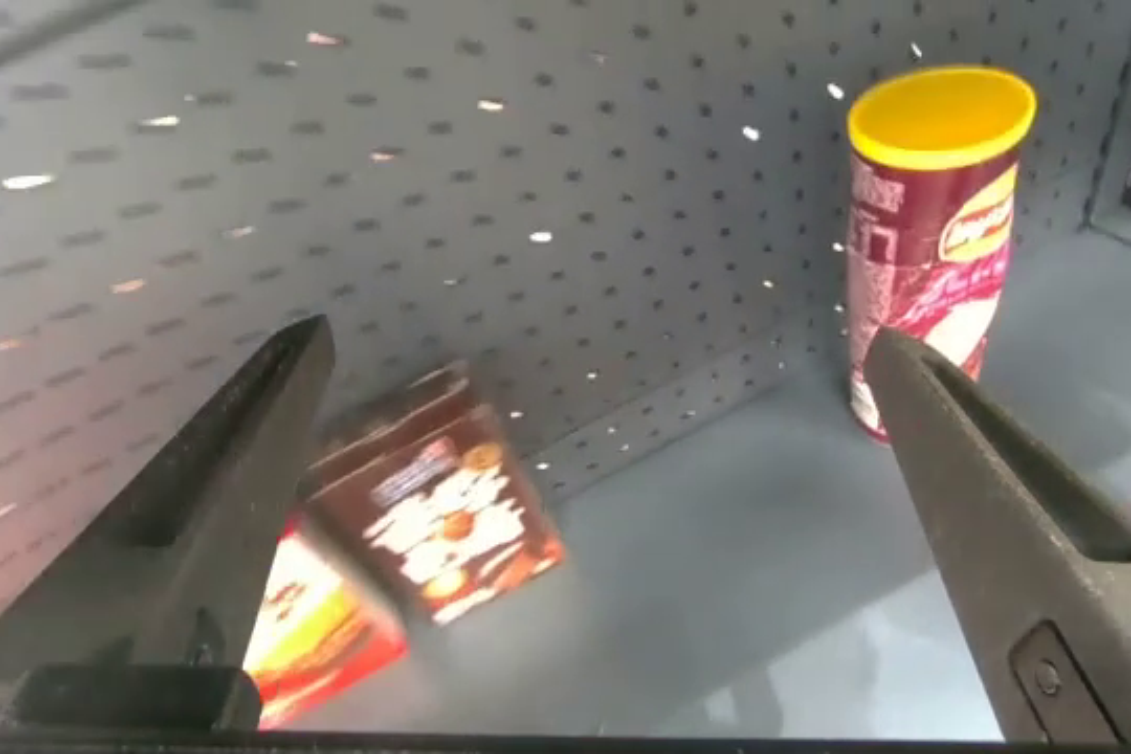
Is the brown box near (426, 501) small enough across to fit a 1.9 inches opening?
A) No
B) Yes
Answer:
A
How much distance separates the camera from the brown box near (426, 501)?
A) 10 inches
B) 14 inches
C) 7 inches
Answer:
B
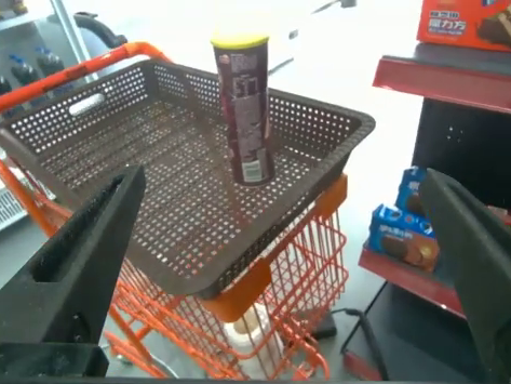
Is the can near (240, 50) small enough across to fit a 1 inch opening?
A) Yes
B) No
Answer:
B
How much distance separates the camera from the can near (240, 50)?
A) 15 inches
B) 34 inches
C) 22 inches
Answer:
A
